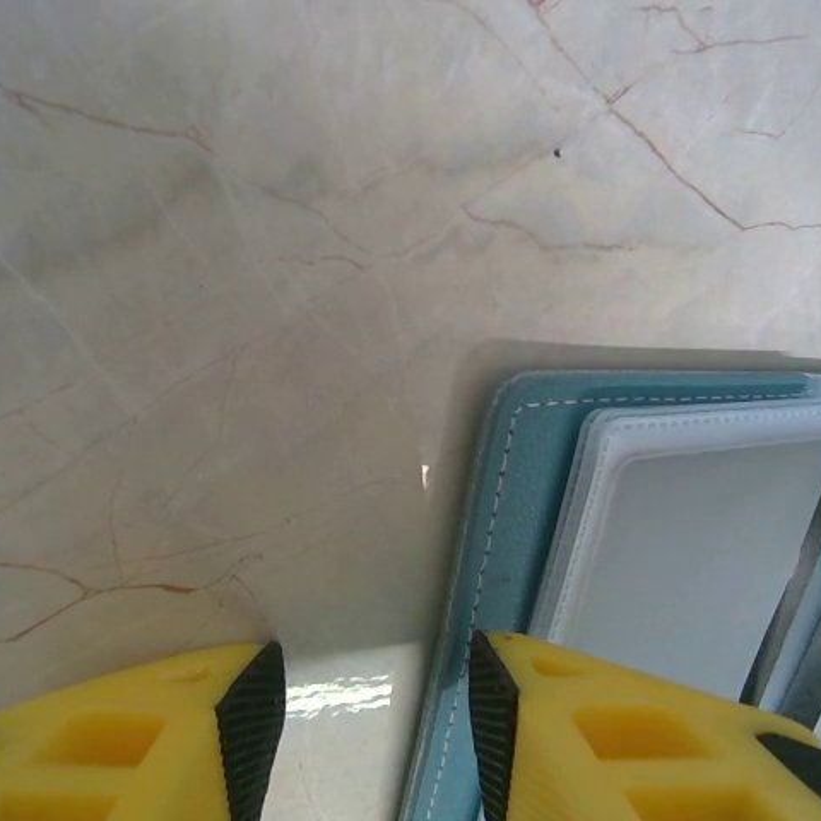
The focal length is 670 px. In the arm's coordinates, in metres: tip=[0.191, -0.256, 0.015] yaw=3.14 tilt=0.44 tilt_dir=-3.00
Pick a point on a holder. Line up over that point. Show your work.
Holder: pixel (512, 513)
Going straight down, the gripper lands at: (361, 652)
Gap right in the picture ≈ 0.019 m
Gap up in the picture ≈ 0.021 m
Picture right, in the arm's axes = (cos(yaw), sin(yaw)) = (cos(3.14), sin(3.14)) = (-1.000, 0.002)
Picture up, in the arm's axes = (-sin(yaw), cos(yaw)) = (-0.002, -1.000)
Move = gap right × picture right + gap up × picture up = 0.019 × (-1.000, 0.002) + 0.021 × (-0.002, -1.000) = (-0.019, -0.021) m
Target = tip + move = (0.191, -0.256) + (-0.019, -0.021) = (0.172, -0.277) m
Distance to move = √((-0.019)² + (-0.021)²) = 0.028 m
Lined up before the move (within 0.02 m)? 0.028 ≥ 0.02, so no
